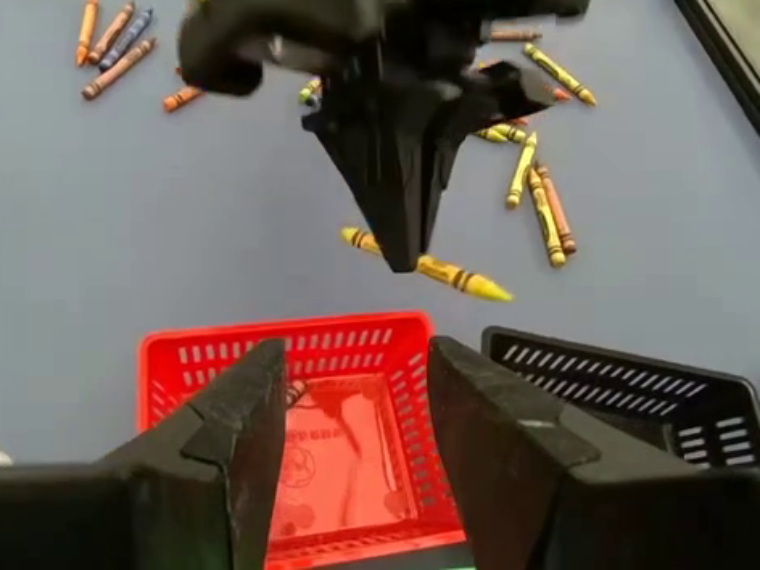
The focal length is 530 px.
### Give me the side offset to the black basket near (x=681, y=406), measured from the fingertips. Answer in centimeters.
right: 21.1 centimeters

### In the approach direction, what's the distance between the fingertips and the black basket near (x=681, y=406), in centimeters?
16.6 centimeters

